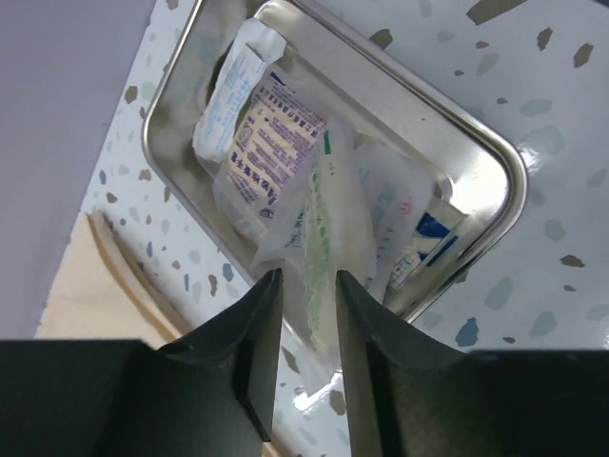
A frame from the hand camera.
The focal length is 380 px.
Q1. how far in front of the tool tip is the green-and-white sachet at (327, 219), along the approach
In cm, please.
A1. 3 cm more.

